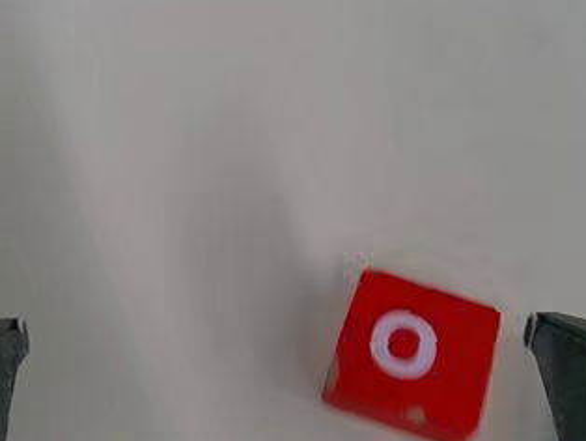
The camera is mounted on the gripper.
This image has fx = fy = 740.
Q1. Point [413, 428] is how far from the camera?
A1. 15.3 cm

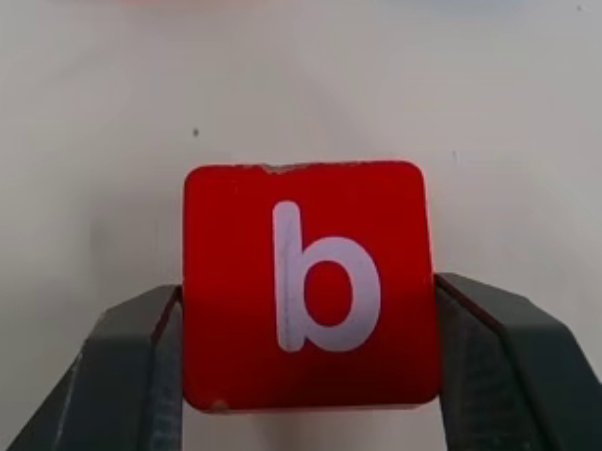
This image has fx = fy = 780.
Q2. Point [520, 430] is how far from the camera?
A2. 6.9 cm

